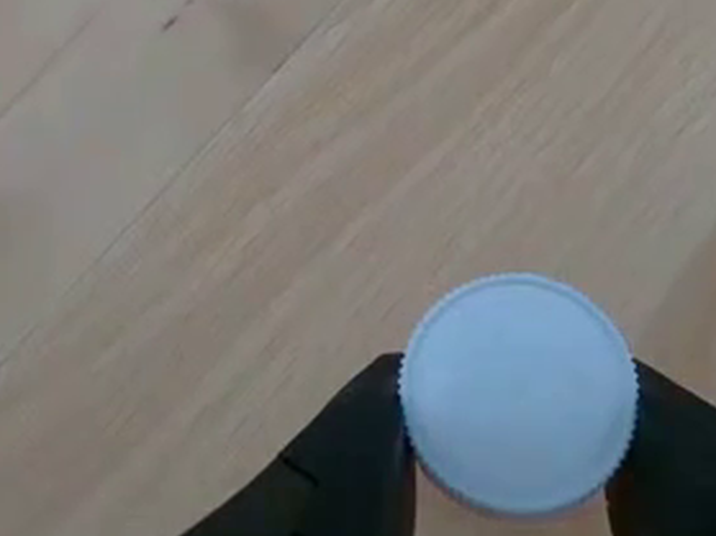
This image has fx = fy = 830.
Edge to edge, the white-capped medicine bottle spans 2.6 cm.
